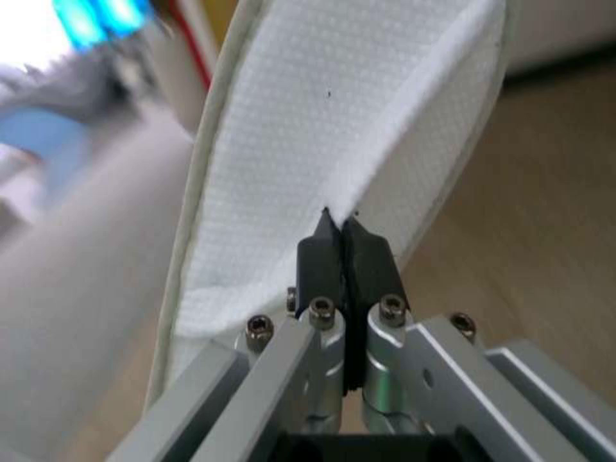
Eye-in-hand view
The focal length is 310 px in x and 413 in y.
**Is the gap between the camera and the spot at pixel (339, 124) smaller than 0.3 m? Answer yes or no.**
Yes.

